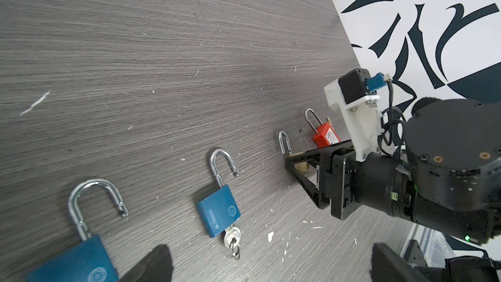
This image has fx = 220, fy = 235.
### If the shackle at 74,208 were pushed directly away from the centre of the photo, which way would it move in the image, left or right?
Left.

### Assuming they are the same real size, which would fill more of this camera's frame, the shackle at 74,208 or the red padlock at 325,137?
The shackle.

### If the shackle at 74,208 and the red padlock at 325,137 traded places, would the shackle at 74,208 then be on the left or right of the red padlock at 325,137 in the photo?
Right.

### In a depth image where larger numbers mean farther from the camera, which would have the larger value, the shackle at 74,208 or the red padlock at 325,137?
The red padlock.

